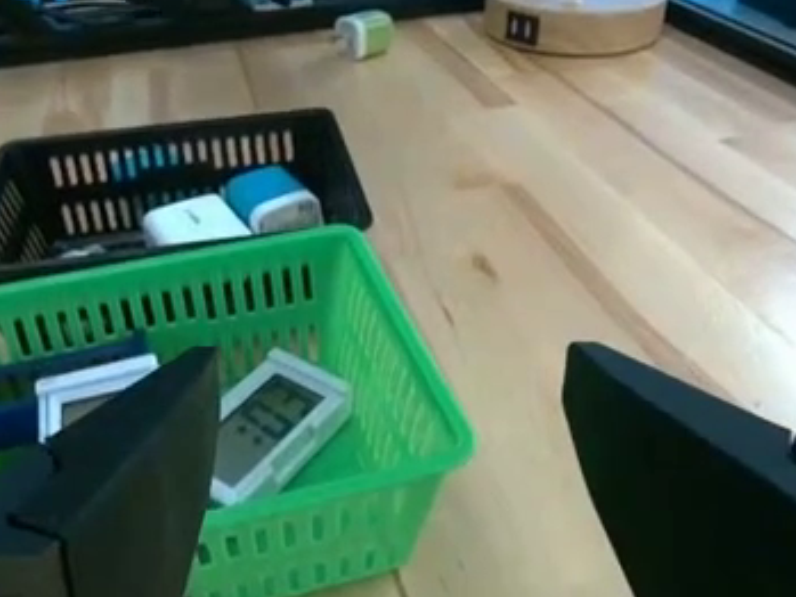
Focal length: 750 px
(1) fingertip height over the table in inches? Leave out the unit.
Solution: 4.7
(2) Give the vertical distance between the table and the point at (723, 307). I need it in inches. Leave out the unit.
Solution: 0.0
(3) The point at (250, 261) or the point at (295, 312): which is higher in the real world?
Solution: point at (250, 261)
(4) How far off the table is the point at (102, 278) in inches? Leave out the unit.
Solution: 2.2
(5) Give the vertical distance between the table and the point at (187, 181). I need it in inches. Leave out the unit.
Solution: 1.1
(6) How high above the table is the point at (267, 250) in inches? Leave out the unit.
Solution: 2.2
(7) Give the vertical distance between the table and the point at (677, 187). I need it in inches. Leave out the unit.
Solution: 0.0
